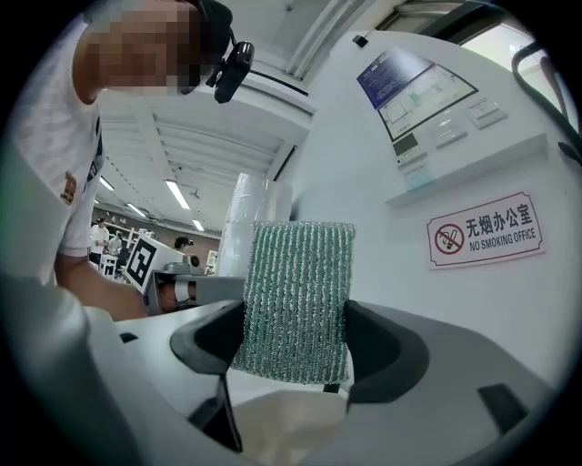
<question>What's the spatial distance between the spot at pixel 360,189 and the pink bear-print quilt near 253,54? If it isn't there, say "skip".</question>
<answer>skip</answer>
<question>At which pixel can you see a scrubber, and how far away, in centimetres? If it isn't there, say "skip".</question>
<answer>296,291, 8.3 centimeters</answer>
